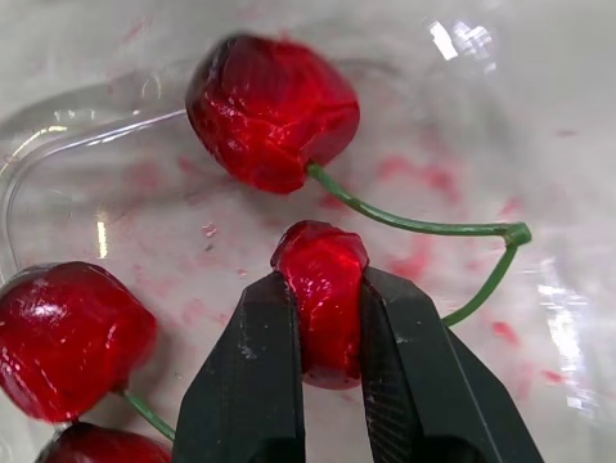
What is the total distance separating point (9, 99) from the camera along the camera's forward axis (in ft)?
0.367

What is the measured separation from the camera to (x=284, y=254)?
0.097 metres

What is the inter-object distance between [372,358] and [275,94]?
0.164 ft

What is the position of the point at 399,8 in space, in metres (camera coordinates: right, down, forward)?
(0.020, -0.050, 0.115)

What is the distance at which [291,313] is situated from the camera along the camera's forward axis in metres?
0.079

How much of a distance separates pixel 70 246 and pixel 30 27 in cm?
5.1

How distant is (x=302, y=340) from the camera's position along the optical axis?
3.37 inches

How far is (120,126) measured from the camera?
11.5 centimetres

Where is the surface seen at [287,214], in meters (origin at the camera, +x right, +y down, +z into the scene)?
(-0.005, -0.004, 0.115)

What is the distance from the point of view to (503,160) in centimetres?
11.3

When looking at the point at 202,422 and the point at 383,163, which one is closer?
the point at 202,422

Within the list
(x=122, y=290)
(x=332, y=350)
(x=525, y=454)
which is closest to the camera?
(x=525, y=454)

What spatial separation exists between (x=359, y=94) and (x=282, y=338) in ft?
0.215

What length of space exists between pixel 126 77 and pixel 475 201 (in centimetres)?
8.3

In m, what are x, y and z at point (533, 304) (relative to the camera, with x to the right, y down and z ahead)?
(0.049, 0.016, 0.111)

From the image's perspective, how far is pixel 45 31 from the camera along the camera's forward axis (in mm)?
112

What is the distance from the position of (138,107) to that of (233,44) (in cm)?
3.0

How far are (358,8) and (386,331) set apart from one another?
7.6 cm

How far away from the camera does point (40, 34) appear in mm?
112

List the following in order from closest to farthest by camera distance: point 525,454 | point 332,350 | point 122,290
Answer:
point 525,454
point 332,350
point 122,290

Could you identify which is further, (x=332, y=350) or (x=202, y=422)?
(x=332, y=350)

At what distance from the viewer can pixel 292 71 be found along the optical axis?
9.7 centimetres

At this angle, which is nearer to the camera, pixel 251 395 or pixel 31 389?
pixel 251 395
